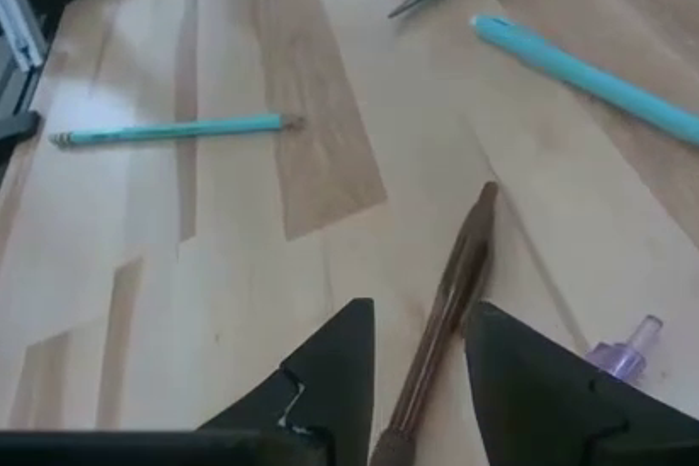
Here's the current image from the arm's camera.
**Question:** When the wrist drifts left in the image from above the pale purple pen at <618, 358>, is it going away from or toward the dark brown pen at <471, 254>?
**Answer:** Toward

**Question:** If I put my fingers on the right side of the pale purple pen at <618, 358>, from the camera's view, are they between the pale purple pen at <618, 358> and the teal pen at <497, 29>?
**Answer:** No

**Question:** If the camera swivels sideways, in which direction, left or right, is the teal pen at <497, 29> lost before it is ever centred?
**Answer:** Left

